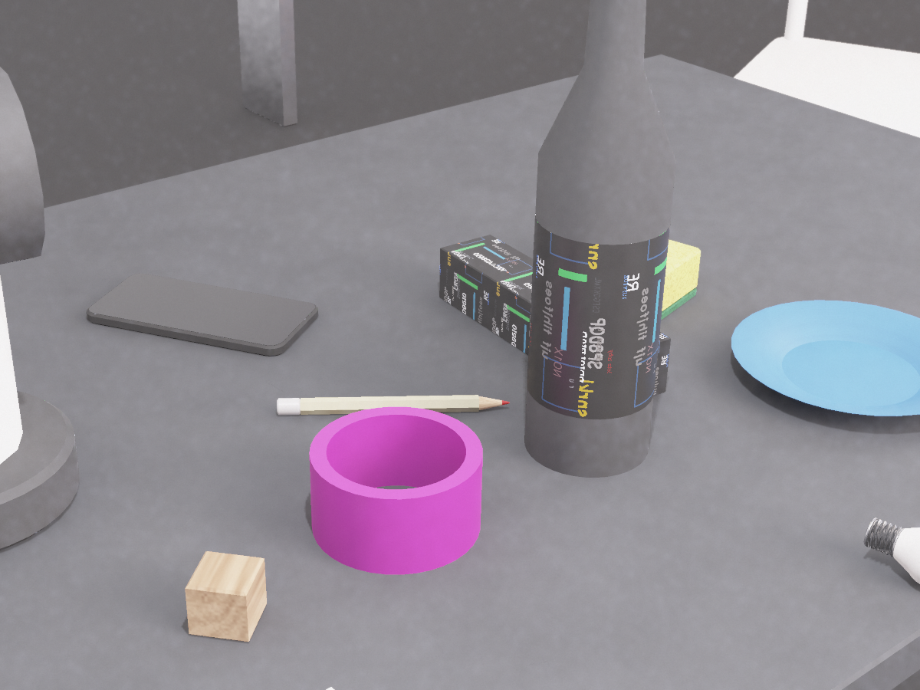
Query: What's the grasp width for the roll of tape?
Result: 3.6 inches
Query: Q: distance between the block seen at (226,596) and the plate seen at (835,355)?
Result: 18.9 inches
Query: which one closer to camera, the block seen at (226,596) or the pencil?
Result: The block
